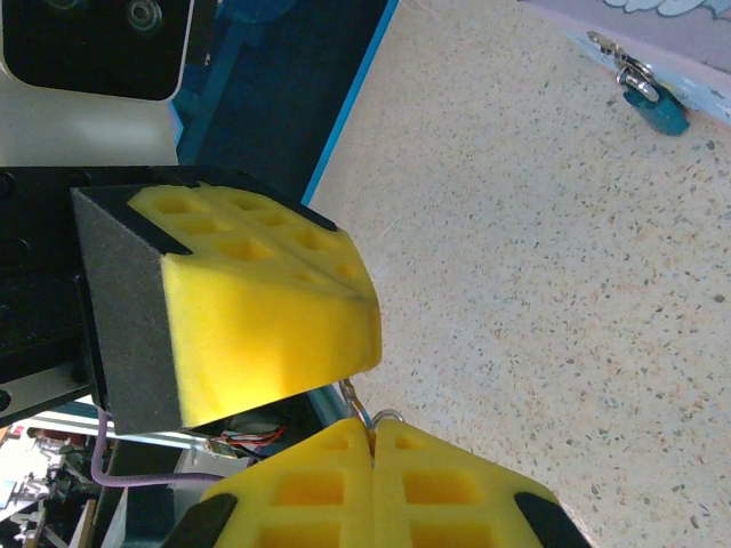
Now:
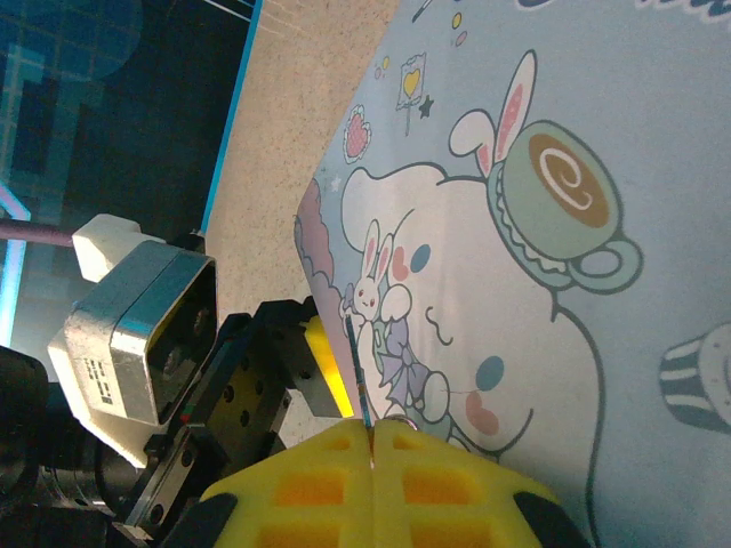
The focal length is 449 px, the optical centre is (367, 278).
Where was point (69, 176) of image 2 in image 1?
[219, 101]
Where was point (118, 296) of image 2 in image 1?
moved
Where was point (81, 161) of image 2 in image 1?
[232, 90]
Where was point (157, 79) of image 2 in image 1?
[306, 31]
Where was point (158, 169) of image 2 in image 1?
[290, 110]
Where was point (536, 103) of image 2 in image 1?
out of view
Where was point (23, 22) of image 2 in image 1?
out of view
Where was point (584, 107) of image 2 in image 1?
out of view
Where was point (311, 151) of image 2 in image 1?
[469, 60]
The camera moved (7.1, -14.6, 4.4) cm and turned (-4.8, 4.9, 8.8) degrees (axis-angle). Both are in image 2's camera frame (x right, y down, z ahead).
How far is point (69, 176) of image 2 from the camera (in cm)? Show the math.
Same point in image 1: (219, 101)
Lens distortion: small
Without the rotation = (219, 101) rotated by (4.8, -4.9, -8.8) degrees = (138, 79)
Parallax in y = 79 - 176 = -97 px
Pixels from centre = 79 - 278 = -199 px
Depth = (focal length * move down - pixels from centre * move ahead) / parallax = (449 * (-14.6) - (-199) * 4.4) / (-97) = (-6555.4 - (-875.6)) / (-97) = -5679.8 / (-97) = 58.6 cm
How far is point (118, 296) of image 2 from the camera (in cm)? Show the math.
Same point in image 1: it moved, so can't triangulate
Depth ≈ 11.8 cm
